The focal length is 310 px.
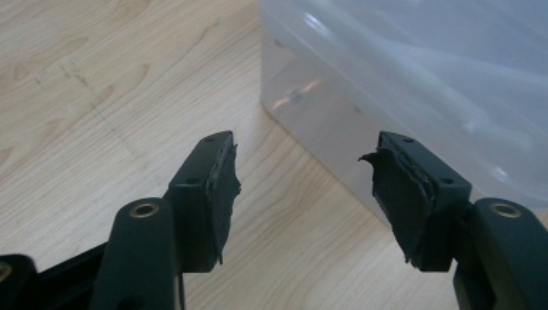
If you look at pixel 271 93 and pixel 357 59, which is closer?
pixel 357 59

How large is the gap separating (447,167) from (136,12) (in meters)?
0.303

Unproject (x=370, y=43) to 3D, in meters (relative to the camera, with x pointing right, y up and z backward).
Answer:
(0.044, 0.051, -0.140)

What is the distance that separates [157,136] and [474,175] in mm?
210

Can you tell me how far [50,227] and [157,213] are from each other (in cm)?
19.0

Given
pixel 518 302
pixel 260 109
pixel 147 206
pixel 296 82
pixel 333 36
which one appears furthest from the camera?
pixel 260 109

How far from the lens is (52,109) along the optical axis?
0.247 meters

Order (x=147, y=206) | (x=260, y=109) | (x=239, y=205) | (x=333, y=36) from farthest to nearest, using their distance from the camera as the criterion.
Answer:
(x=260, y=109), (x=239, y=205), (x=333, y=36), (x=147, y=206)

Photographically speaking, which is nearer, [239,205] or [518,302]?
[518,302]

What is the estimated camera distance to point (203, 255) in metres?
0.081

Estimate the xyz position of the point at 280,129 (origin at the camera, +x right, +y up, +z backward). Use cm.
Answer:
(0.5, 2.1, -24.9)

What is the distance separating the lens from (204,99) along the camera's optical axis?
0.257 meters

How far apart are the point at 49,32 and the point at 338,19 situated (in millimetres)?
267

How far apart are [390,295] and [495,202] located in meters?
0.157

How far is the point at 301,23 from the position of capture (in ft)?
0.493

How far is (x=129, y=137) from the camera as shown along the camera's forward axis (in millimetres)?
240

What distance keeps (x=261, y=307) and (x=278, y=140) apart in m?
0.120

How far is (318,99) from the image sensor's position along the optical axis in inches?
7.56

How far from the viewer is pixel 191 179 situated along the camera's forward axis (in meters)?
0.080

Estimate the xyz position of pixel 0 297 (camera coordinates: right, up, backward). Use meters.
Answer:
(-0.047, -0.024, -0.054)

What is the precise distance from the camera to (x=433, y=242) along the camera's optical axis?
7.9 cm

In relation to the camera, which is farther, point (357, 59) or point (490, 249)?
point (357, 59)

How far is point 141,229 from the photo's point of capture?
0.067 meters
